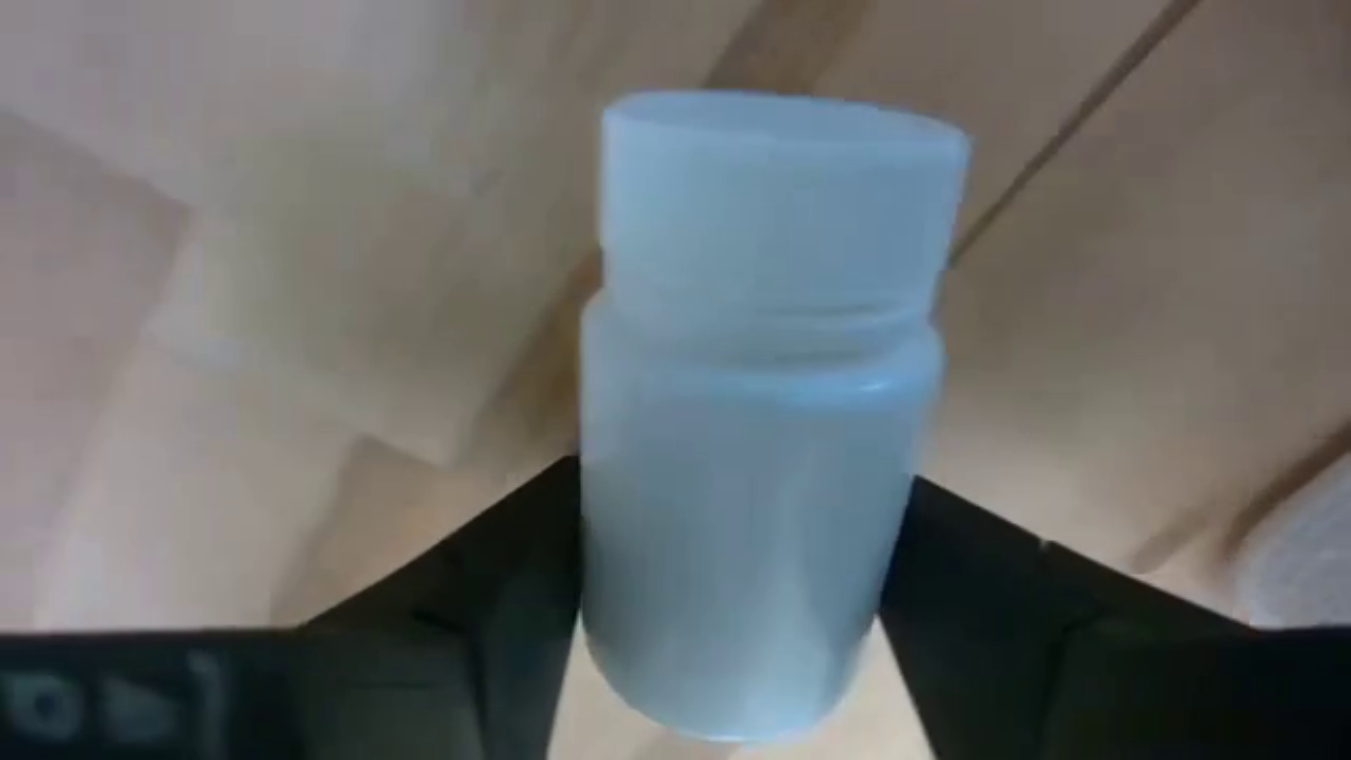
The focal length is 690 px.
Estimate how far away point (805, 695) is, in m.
0.088
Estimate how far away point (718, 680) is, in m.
0.084
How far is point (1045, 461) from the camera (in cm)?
11.5
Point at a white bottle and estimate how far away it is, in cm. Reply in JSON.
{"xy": [763, 402], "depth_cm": 6.9}
